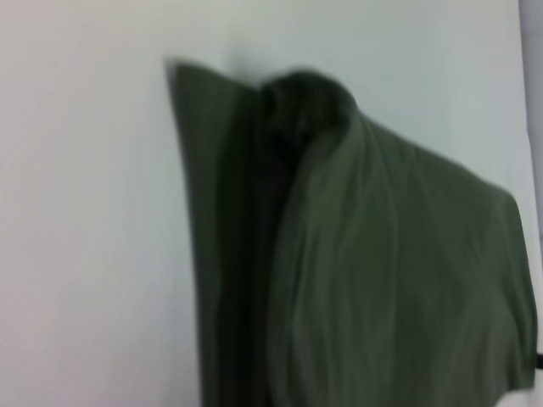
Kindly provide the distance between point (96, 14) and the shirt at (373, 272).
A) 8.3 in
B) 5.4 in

A

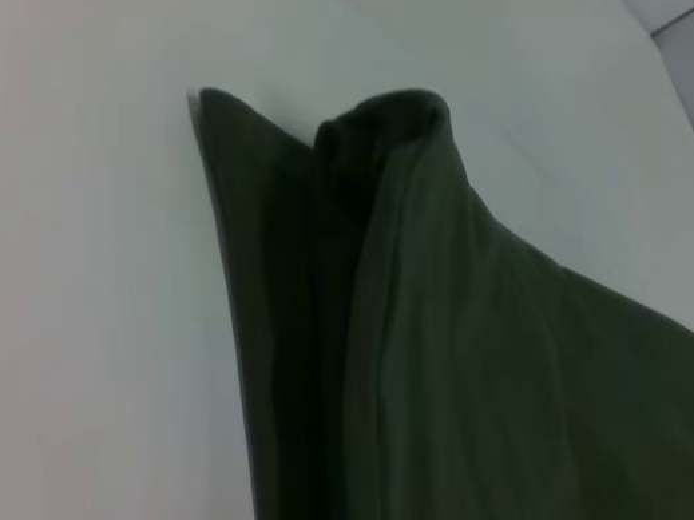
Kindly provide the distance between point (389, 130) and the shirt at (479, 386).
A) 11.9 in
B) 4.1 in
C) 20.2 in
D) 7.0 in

B

